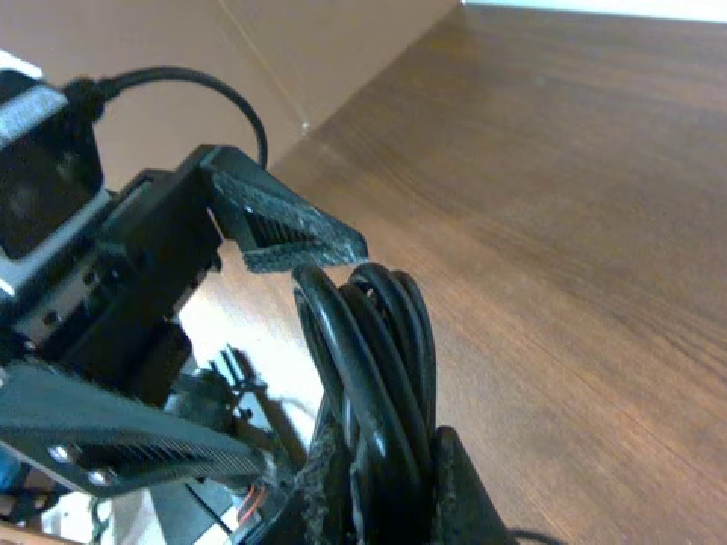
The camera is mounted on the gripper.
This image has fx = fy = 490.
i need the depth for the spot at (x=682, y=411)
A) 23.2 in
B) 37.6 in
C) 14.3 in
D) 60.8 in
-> C)
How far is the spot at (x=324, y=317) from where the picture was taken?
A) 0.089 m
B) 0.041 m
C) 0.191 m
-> A)
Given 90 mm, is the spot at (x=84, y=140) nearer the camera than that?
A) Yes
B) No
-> B)
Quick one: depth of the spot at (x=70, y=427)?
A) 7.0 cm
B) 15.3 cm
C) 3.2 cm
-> B)
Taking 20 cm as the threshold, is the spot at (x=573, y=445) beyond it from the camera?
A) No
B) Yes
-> B)
